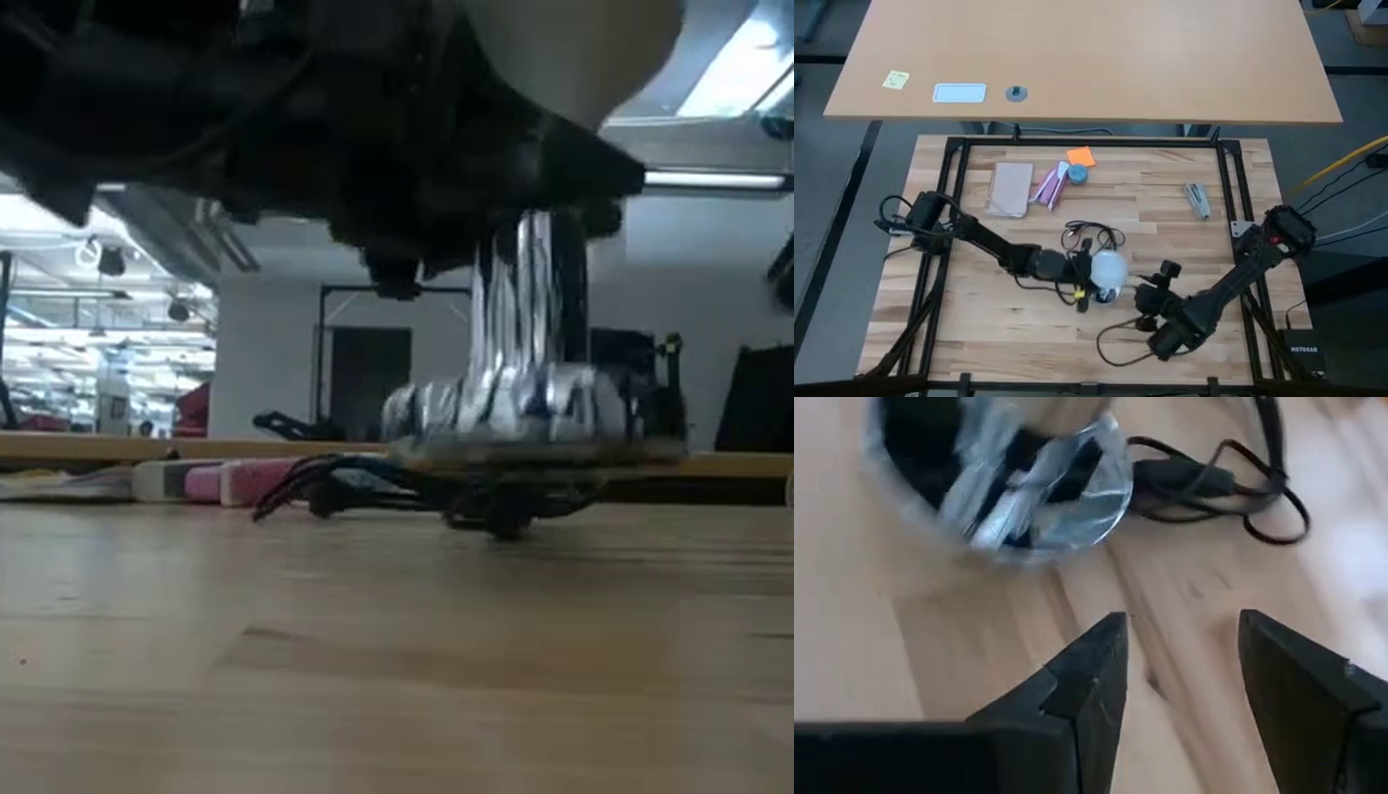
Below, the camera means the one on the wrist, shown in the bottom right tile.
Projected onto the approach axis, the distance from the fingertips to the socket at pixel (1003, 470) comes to 2.5 inches.
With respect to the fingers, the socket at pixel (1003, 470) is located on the left.
